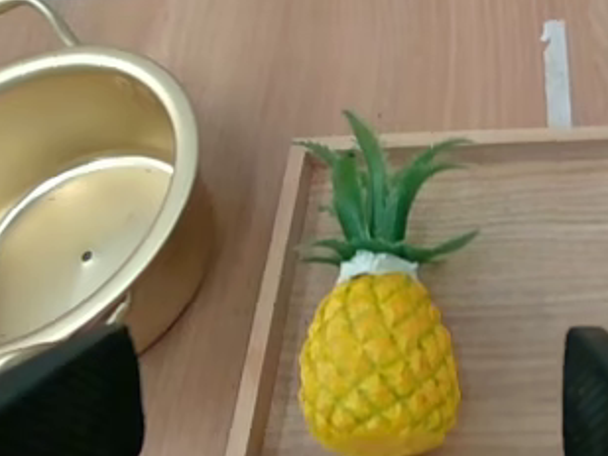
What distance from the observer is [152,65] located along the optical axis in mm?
362

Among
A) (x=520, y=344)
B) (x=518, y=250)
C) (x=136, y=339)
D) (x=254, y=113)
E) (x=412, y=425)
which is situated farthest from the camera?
(x=254, y=113)

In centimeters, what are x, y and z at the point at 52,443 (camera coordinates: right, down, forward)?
(-3.0, 2.6, 10.1)

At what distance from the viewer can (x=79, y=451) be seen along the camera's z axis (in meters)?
0.107

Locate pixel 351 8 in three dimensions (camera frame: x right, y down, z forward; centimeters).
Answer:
(2.8, -13.1, 44.8)

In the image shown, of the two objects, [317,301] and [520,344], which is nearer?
[520,344]

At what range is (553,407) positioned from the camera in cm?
29.1

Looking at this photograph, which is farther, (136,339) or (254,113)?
(254,113)

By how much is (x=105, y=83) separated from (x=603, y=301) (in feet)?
0.837

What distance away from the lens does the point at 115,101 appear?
398 millimetres

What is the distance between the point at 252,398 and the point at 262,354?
0.70 inches

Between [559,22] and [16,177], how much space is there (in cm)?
30.0

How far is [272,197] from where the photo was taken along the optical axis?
39.4 centimetres

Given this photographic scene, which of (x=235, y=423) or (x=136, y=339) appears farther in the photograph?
(x=136, y=339)

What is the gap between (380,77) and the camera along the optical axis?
0.414 metres

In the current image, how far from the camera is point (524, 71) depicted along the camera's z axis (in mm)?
386

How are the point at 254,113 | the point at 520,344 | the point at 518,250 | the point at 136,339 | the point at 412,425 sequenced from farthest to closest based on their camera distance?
the point at 254,113, the point at 136,339, the point at 518,250, the point at 520,344, the point at 412,425

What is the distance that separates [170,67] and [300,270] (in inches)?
6.88

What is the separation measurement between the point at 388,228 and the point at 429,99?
0.404ft

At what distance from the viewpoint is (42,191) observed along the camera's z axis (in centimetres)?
43.1

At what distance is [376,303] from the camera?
275mm

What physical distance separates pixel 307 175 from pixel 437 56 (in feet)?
0.342

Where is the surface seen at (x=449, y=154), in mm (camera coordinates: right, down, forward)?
(69, -35, 355)
